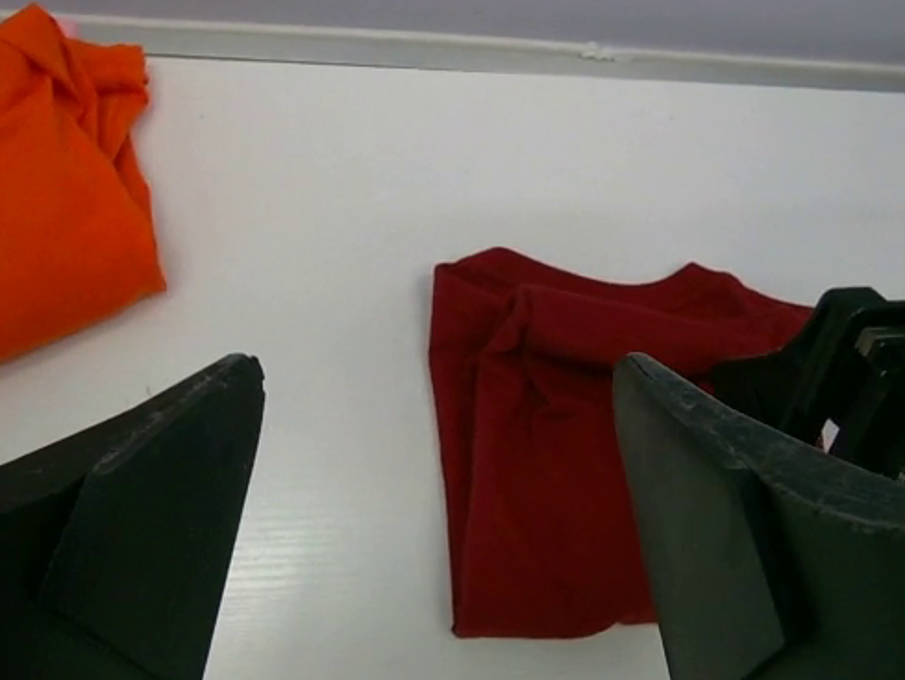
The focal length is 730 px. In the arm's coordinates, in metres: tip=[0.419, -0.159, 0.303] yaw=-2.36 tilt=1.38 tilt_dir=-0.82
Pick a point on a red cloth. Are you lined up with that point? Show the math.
Red cloth: at (530, 336)
Going straight down, the gripper lands at: (368, 555)
Gap right in the picture: about 0.082 m
Gap up in the picture: about 0.113 m
Picture right, in the arm's axes = (cos(yaw), sin(yaw)) = (cos(-2.36), sin(-2.36)) = (-0.710, -0.704)
Picture up, in the arm's axes = (-sin(yaw), cos(yaw)) = (0.704, -0.710)
Move = gap right * picture right + gap up * picture up = 0.082 * (-0.710, -0.704) + 0.113 * (0.704, -0.710) = (0.021, -0.138) m
Goal = tip + move = (0.419, -0.159) + (0.021, -0.138) = (0.440, -0.297) m
Length of the move = sqrt(0.021^2 + (-0.138)^2) = 0.140 m
Lined up (within 0.02 m)? 0.140 >= 0.02, so no
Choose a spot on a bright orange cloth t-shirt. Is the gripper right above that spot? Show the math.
Bright orange cloth t-shirt: at (12, 230)
Going straight down, the gripper lands at: (368, 555)
Gap right in the picture: about -0.201 m
Gap up in the picture: about 0.148 m
Picture right, in the arm's axes = (cos(yaw), sin(yaw)) = (cos(-2.36), sin(-2.36)) = (-0.710, -0.704)
Picture up, in the arm's axes = (-sin(yaw), cos(yaw)) = (0.704, -0.710)
Move = gap right * picture right + gap up * picture up = -0.201 * (-0.710, -0.704) + 0.148 * (0.704, -0.710) = (0.247, 0.036) m
Goal = tip + move = (0.419, -0.159) + (0.247, 0.036) = (0.666, -0.123) m
Length of the move = sqrt(0.247^2 + 0.036^2) = 0.250 m
Lined up (within 0.02 m)? 0.250 >= 0.02, so no
